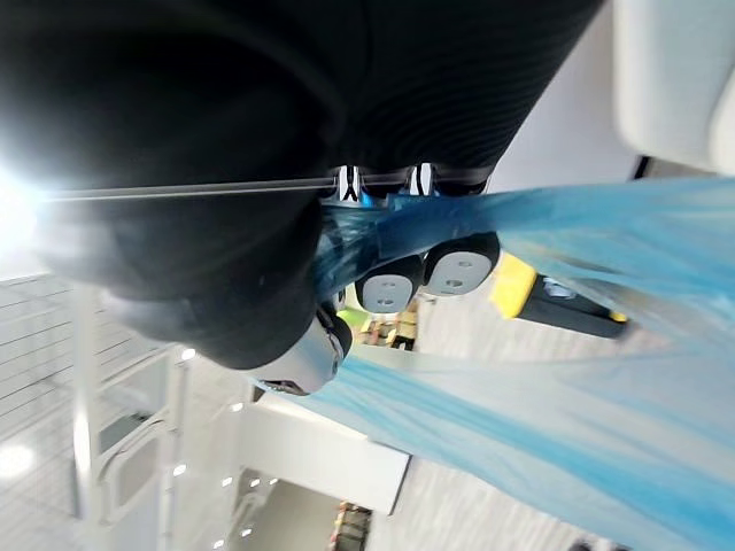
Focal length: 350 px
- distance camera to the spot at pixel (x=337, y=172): 2.9 inches
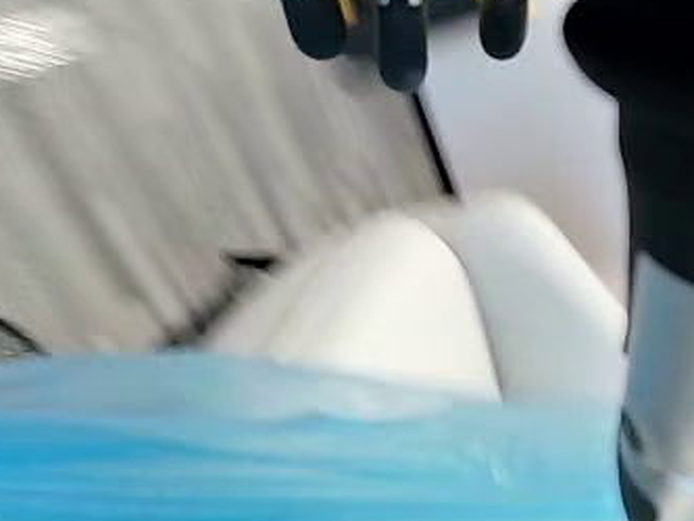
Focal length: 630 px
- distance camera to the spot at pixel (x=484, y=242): 34.0 inches
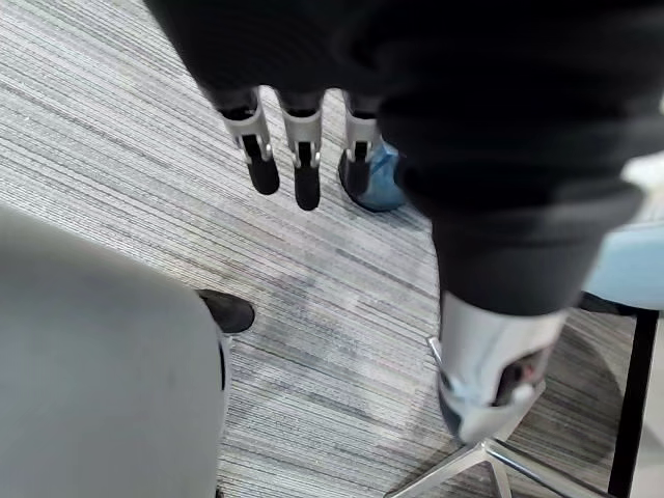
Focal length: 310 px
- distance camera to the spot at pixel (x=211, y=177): 21.8 inches
